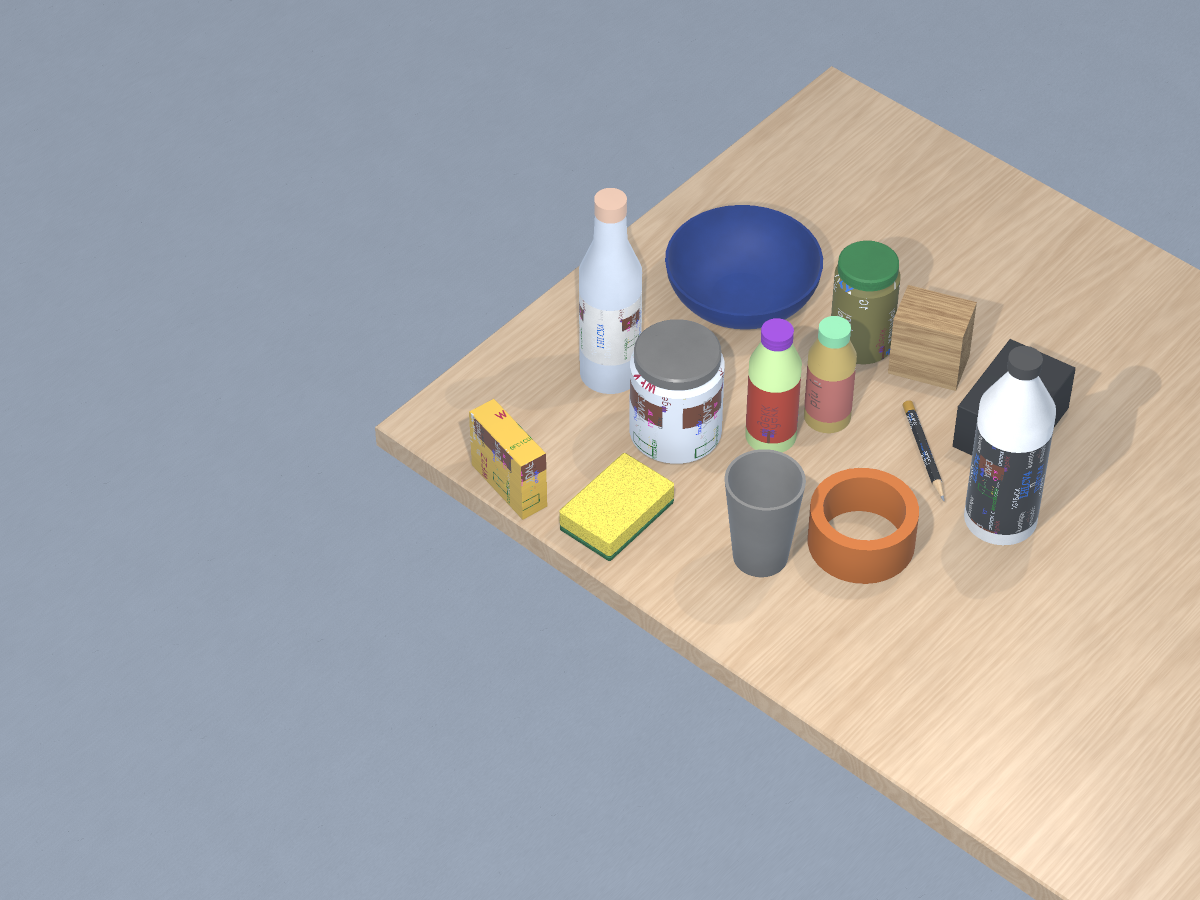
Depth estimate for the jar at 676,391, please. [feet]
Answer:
Around 8.7 feet
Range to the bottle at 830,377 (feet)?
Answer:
Around 8.9 feet
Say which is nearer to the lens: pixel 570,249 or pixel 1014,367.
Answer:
Pixel 1014,367
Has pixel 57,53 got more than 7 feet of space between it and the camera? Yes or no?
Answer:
Yes
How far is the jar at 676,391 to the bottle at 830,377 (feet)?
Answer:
Around 0.5 feet
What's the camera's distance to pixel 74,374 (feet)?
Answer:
Around 12.7 feet
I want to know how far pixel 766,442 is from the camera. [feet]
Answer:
Around 8.9 feet
